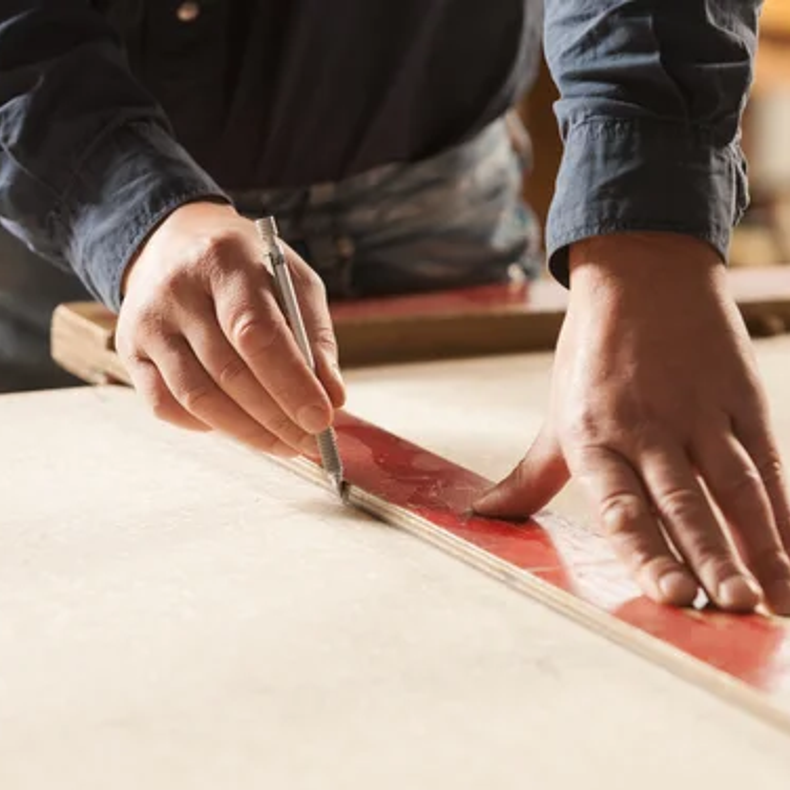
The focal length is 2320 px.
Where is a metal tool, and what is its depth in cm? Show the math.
Location: (303, 343)
Opposite edges: (265, 219), (345, 501)
Size in pixels = √((345 - 265)² + (501 - 219)²) = 293 px
True size ≈ 12.7 cm
Distance = focal length · true size / size in pixels = 2320 · 12.7 / 293 = 100.6 cm
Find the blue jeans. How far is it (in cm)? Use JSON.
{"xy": [326, 223], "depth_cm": 137.3}
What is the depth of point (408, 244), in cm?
141.7
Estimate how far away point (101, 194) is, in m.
1.106
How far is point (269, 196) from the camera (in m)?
1.356
